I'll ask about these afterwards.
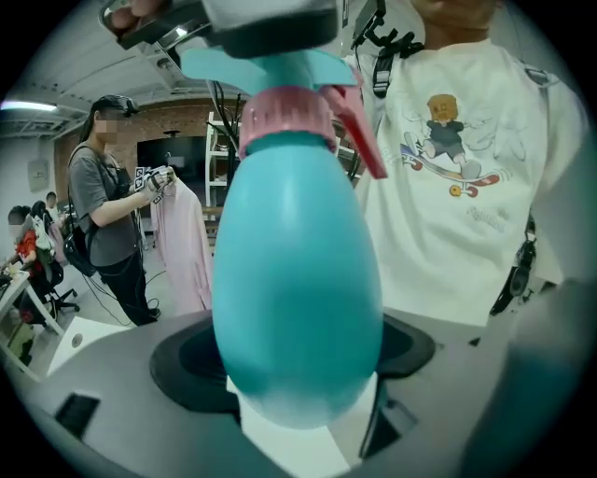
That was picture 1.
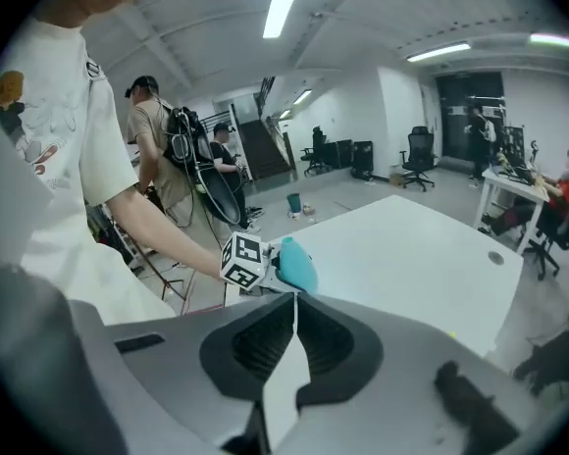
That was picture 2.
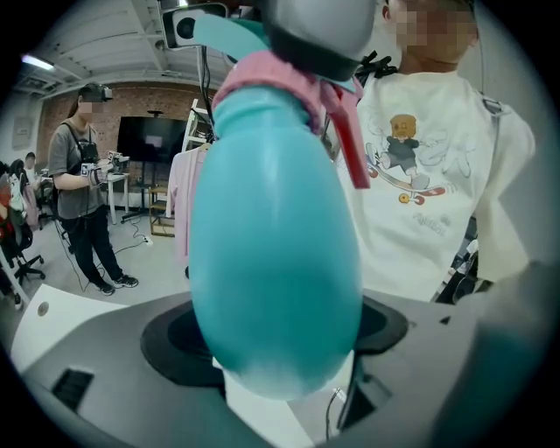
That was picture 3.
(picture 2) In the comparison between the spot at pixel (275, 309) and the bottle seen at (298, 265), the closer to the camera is the spot at pixel (275, 309).
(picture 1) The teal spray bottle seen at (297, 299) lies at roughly 4.9cm from the camera.
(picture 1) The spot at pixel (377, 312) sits 6.2cm from the camera.
